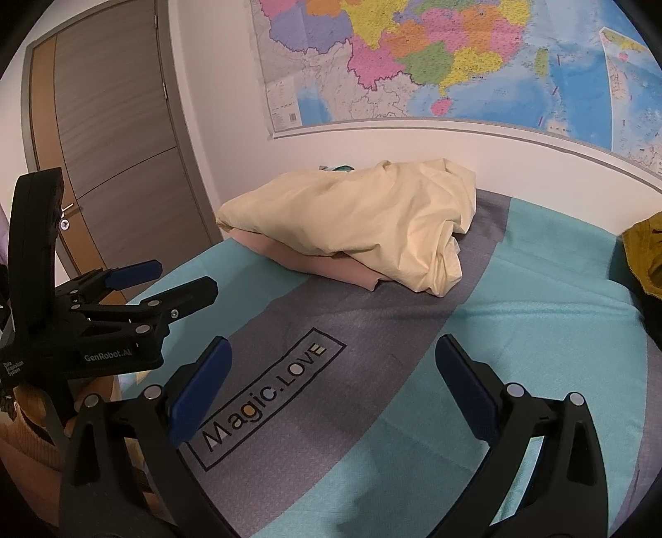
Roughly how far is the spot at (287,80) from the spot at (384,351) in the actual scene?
Roughly 25.0 inches
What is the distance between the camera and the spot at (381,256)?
Roughly 9.1 inches
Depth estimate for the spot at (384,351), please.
Roughly 8.0 inches
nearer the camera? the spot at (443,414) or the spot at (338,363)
The spot at (443,414)
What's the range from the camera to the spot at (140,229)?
Roughly 40.2 inches
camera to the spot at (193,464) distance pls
Roughly 5.2 inches
